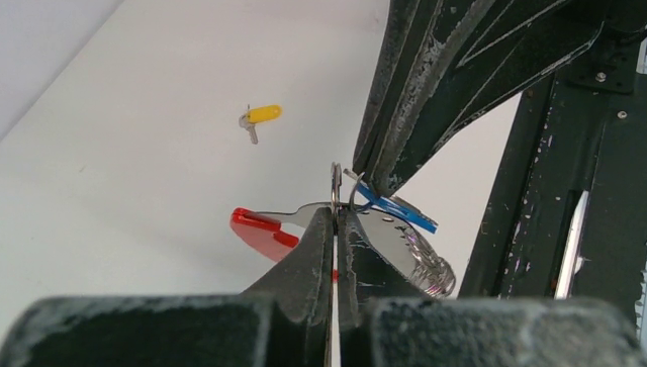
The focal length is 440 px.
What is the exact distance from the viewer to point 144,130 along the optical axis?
628mm

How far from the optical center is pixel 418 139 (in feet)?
0.351

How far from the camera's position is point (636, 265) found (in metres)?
0.401

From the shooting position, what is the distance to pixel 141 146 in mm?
616

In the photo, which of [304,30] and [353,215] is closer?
[353,215]

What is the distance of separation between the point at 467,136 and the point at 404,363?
20.19 inches

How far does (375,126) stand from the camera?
108 millimetres

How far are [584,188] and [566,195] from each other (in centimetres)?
2.1

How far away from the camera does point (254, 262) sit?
49.6 cm

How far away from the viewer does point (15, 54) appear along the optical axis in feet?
2.191

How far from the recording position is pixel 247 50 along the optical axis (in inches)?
25.92

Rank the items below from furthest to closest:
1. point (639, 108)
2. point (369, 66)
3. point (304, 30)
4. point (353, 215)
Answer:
point (304, 30) → point (369, 66) → point (639, 108) → point (353, 215)

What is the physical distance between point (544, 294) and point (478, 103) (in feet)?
1.177

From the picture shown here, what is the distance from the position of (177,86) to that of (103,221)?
222 mm

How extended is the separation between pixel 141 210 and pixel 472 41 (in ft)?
1.776

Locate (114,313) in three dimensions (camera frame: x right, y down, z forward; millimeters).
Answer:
(-16, 10, 35)

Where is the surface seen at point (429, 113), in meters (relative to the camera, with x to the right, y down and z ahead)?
(0.026, -0.017, 0.103)

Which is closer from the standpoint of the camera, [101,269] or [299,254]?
[299,254]

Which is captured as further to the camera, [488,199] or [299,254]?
[488,199]

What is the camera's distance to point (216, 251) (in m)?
0.513

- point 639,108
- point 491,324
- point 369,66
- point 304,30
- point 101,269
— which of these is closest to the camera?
point 491,324

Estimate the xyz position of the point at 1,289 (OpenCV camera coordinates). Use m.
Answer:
(-0.398, 0.131, 0.555)

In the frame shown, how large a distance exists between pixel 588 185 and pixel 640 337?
0.151m
